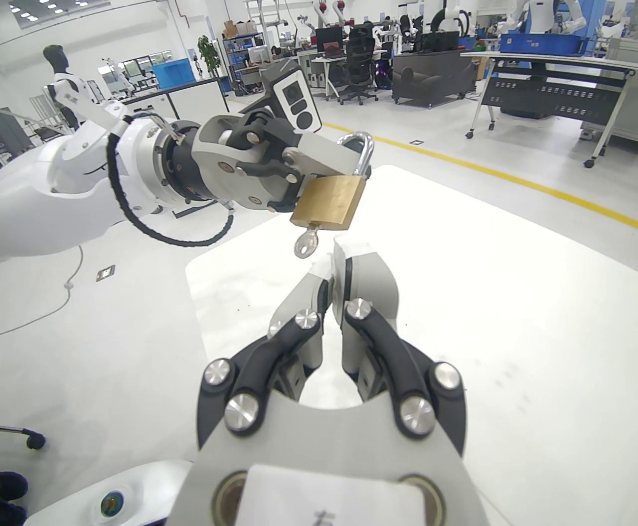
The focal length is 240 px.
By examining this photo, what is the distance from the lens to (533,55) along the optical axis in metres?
1.767

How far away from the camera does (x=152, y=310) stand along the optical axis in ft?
4.973

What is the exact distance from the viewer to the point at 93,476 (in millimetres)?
861

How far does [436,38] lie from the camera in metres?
3.479

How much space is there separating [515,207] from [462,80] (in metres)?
3.483

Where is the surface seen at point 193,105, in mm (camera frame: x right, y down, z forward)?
(-1190, -1363, 2141)

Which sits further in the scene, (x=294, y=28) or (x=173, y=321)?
(x=294, y=28)

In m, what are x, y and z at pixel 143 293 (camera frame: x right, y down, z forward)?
(-1.275, 0.305, 1.645)

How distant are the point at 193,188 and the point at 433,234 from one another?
1.380 feet

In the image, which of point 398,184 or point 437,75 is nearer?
point 398,184

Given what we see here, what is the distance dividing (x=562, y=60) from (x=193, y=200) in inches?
111.13

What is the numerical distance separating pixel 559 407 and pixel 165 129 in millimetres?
473

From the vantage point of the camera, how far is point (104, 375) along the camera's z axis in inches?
47.61

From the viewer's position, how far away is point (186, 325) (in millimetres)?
1388

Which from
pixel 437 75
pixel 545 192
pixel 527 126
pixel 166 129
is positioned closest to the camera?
pixel 166 129

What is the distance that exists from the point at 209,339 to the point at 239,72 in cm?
659.7

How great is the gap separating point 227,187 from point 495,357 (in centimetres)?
35.6

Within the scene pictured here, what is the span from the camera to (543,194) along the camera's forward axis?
160.4 cm

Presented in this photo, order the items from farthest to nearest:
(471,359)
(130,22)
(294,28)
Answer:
(294,28) → (130,22) → (471,359)

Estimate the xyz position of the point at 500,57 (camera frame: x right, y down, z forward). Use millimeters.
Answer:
(1659, -1793, 2029)

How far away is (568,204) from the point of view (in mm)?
1469

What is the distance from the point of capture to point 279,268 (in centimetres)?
47.3
